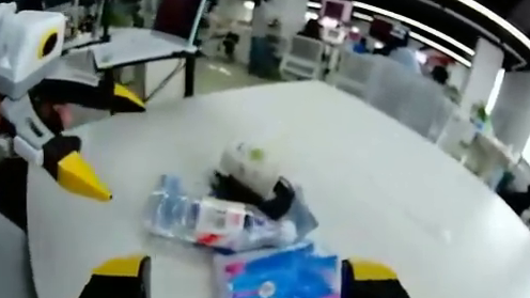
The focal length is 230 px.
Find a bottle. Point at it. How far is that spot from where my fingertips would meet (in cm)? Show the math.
Where the fingertips would meet: pixel (261, 252), depth ≈ 12.8 cm
Bottle: pixel (208, 221), depth ≈ 23.2 cm
Ahead = object depth − fingertip depth = 23.2 − 12.8 = 10.4 cm
Right of the fingertips ≈ -4.7 cm
Down from the fingertips ≈ 1.0 cm
Straight-line distance = √(ahead² + right² + down²) = √(10.4² + (-4.7)² + 1.0²) = 11.5 cm
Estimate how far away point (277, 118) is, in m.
0.59
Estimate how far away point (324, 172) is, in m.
0.43
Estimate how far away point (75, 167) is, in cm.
13.7
